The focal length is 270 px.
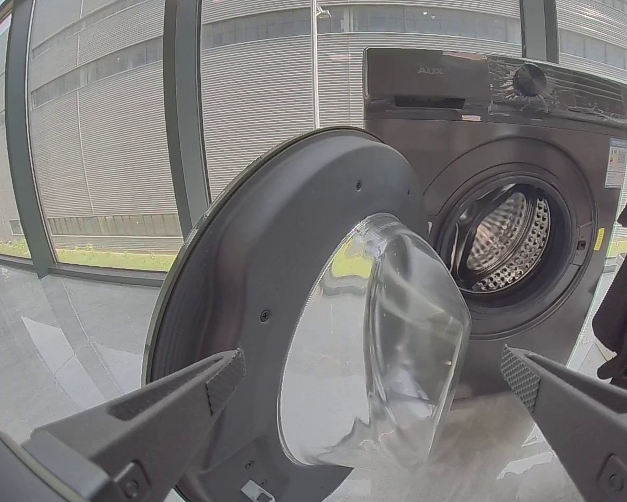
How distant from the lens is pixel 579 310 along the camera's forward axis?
0.491 metres

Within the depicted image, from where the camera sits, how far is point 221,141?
1.147m

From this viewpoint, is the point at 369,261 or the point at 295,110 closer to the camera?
the point at 369,261

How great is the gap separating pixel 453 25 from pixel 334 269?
1.199 m

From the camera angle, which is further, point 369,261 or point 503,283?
point 503,283

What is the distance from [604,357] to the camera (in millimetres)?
590

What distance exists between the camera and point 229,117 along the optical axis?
109.9cm

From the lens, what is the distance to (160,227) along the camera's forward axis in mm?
1346

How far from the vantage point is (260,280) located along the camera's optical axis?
162mm

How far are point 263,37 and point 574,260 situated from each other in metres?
1.327

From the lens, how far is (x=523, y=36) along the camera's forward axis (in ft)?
2.313

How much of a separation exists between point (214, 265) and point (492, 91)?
48.1 centimetres

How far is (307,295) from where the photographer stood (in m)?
0.198

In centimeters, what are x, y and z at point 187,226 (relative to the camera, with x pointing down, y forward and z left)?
(-9.6, 117.1, 55.2)

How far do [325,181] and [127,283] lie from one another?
5.943ft

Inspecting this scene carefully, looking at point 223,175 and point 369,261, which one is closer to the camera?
point 369,261

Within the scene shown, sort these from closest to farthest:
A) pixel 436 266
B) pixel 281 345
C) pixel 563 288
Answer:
pixel 281 345
pixel 436 266
pixel 563 288

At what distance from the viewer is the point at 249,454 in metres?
0.179

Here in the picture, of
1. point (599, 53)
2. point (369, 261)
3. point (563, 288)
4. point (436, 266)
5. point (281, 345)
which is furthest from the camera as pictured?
point (599, 53)

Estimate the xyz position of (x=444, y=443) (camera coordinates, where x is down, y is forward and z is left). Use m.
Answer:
(0.493, 0.561, -0.297)

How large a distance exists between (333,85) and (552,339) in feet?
3.776

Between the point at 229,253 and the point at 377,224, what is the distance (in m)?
0.164

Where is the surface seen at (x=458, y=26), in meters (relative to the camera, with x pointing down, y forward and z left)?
(-0.911, 0.776, -0.554)
